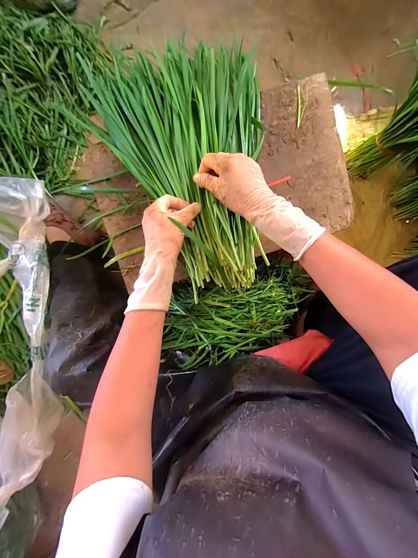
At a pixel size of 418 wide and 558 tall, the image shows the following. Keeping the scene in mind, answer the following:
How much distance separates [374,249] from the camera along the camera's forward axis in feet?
2.427

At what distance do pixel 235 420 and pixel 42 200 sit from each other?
55.5 cm

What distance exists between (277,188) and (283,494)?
17.46 inches

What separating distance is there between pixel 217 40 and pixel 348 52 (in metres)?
0.438

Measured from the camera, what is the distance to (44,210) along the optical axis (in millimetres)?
483

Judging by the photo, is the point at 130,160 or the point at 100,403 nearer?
the point at 100,403

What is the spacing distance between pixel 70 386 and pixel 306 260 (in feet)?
1.424

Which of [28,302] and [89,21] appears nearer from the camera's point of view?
[28,302]

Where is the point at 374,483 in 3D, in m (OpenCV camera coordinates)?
(0.137, 0.169, 0.181)

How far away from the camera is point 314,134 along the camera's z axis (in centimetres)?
42.1

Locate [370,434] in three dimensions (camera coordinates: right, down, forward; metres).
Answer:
(0.176, 0.170, 0.239)

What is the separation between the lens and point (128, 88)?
39.1 centimetres

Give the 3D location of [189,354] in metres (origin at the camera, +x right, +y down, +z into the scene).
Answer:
(-0.046, 0.181, 0.521)

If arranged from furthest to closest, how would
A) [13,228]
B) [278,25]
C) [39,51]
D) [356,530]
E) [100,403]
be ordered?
[278,25] → [39,51] → [13,228] → [100,403] → [356,530]

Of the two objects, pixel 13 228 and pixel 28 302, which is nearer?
pixel 28 302

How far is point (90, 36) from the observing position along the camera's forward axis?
716 mm

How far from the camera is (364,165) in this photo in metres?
0.685

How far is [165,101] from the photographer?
38.2cm

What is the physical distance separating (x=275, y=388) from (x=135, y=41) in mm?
1101

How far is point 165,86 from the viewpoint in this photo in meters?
0.386

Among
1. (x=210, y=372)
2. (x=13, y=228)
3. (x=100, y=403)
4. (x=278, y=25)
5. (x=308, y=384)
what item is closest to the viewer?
(x=100, y=403)

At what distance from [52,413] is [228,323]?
406mm

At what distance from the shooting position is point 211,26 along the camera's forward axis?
720 mm
